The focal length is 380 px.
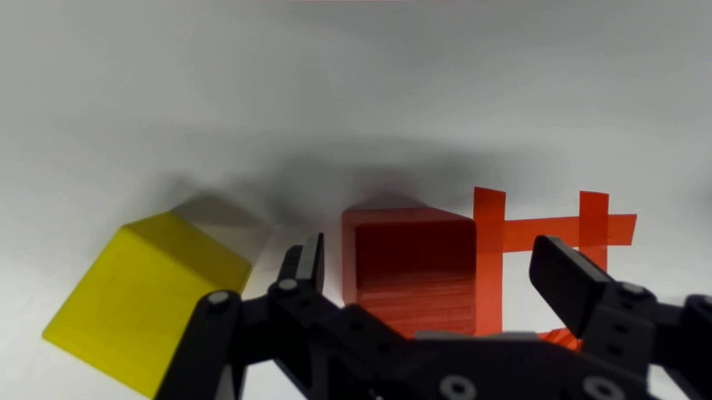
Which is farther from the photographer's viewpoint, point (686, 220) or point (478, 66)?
point (686, 220)

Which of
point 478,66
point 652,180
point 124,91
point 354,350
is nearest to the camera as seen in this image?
point 354,350

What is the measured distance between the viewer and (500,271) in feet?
0.691

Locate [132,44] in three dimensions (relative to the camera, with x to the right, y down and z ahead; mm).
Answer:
(-100, -71, 176)

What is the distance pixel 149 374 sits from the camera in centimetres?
13.8

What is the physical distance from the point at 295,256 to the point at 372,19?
0.126 m

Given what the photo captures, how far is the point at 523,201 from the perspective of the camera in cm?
21.0

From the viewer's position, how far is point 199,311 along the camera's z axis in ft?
0.338

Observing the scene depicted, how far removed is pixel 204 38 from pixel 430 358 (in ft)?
0.562

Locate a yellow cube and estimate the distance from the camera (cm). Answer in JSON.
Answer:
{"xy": [133, 295], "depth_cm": 13.6}

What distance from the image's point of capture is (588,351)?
82 millimetres

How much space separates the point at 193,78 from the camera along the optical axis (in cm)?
18.0

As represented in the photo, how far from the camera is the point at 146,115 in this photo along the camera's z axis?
0.179 metres

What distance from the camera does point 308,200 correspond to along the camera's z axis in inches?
7.57

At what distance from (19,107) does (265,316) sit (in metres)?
0.156

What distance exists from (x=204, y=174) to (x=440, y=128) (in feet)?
0.399

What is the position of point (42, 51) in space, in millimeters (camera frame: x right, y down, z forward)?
(-138, -66, 170)

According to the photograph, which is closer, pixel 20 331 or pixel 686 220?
pixel 20 331
